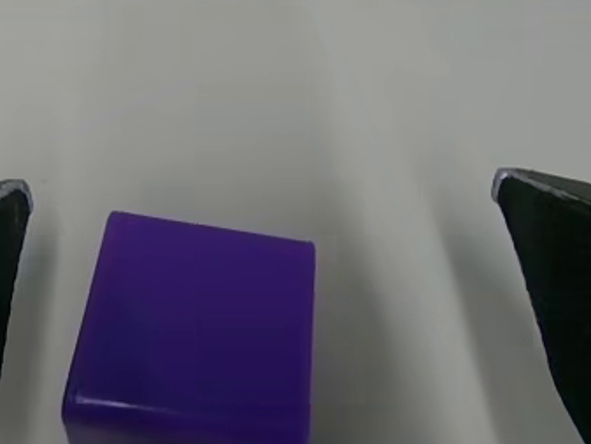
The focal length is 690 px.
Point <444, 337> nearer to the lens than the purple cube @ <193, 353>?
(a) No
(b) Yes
a

